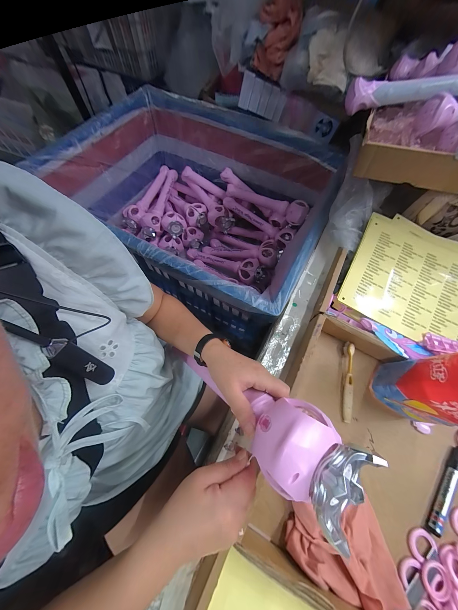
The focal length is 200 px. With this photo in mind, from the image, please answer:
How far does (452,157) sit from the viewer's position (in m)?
0.319

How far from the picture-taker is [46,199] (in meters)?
0.147

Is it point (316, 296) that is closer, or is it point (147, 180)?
point (316, 296)

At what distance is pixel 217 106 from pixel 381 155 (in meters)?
0.587

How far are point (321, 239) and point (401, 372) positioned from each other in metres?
0.316

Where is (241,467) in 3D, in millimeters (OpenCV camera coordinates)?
(14, 180, 226)

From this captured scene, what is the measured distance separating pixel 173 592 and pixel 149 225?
94.0 cm

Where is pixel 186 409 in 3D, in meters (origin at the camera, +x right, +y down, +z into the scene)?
(-0.093, 0.227, 0.443)

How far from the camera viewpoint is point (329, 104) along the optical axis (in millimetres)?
588

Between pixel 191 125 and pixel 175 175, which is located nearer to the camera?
pixel 191 125

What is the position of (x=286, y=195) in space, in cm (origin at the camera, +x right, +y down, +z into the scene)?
(22.1, -42.5, 79.1)

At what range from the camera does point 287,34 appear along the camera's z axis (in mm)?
507

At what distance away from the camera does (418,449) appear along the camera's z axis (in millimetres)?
340

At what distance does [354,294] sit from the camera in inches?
15.84

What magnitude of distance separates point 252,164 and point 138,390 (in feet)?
2.711

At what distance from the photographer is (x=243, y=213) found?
83.3 centimetres

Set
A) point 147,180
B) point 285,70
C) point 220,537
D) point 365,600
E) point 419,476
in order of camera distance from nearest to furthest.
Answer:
1. point 220,537
2. point 365,600
3. point 419,476
4. point 285,70
5. point 147,180

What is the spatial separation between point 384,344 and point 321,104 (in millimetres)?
694

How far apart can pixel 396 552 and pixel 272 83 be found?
1.022 meters

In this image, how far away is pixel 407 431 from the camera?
35.2cm

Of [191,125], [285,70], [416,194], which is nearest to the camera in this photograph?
[416,194]

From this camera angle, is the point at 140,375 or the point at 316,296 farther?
the point at 316,296

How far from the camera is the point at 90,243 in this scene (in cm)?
16.7
